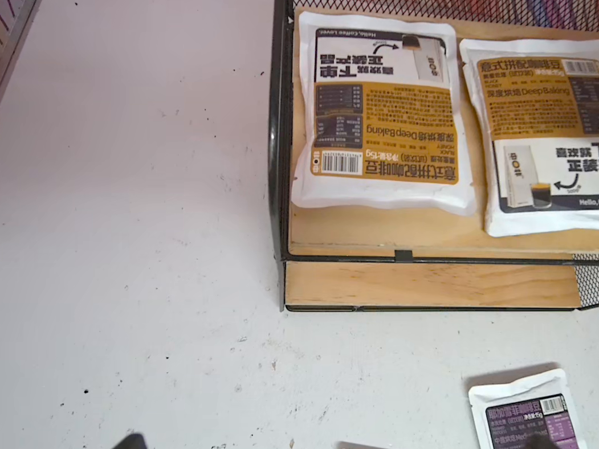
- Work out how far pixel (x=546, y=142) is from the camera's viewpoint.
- 20.8 cm
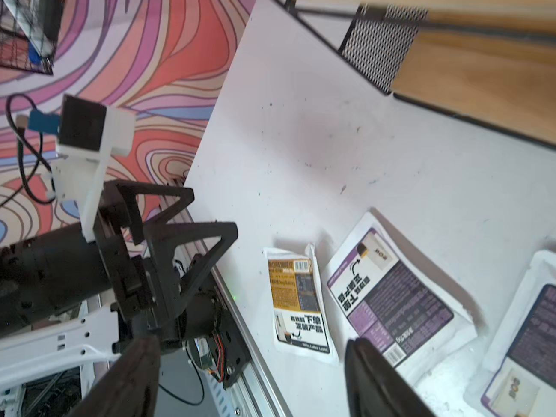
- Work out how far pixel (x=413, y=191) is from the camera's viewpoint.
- 27.8 cm
